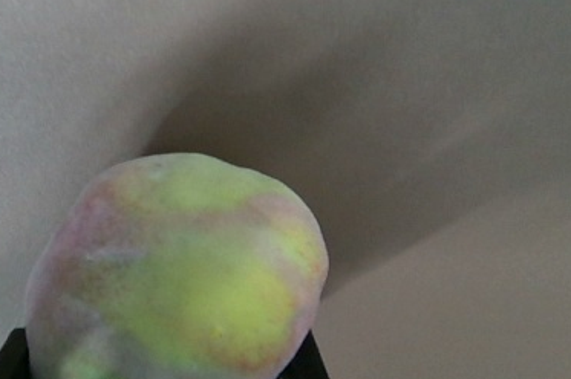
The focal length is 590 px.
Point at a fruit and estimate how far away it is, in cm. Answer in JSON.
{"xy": [175, 285], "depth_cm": 12.2}
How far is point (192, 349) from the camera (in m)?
0.118
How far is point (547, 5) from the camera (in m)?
0.149
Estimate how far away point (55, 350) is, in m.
0.127
